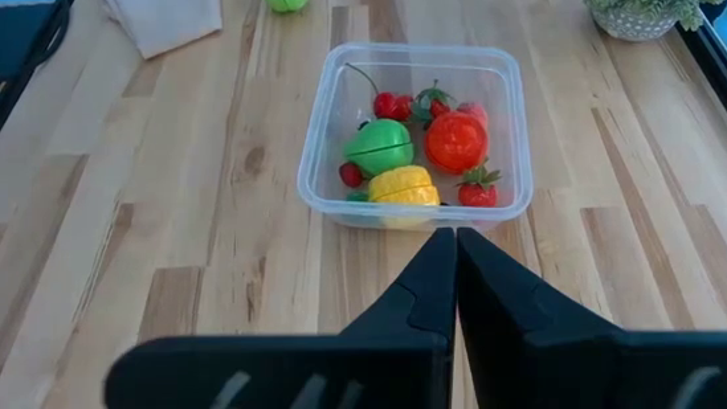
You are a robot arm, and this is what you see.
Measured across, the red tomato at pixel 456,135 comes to 2.1 inches.
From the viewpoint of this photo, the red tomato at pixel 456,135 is 14.3 inches away.
